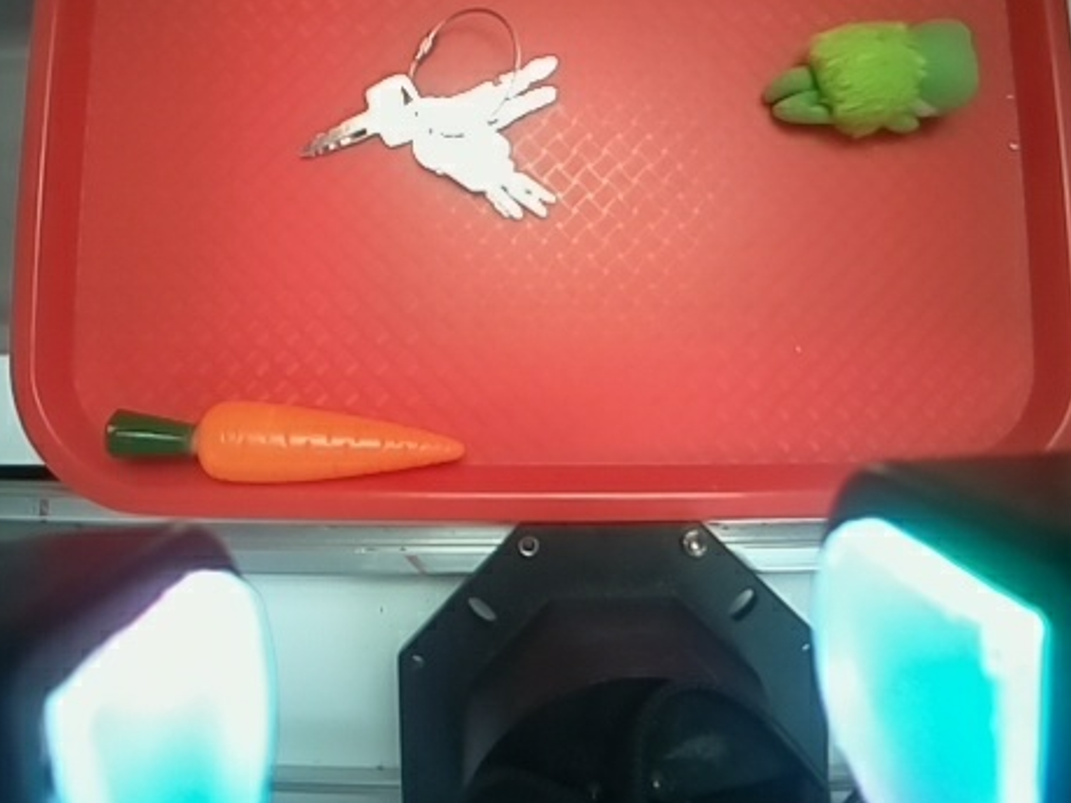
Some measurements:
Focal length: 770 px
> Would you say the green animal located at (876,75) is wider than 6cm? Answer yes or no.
No.
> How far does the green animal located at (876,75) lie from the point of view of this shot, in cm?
27.6cm.
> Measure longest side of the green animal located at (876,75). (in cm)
7.5cm.
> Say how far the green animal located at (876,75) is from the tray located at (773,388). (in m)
0.122m.
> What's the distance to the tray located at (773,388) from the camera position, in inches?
11.7in.
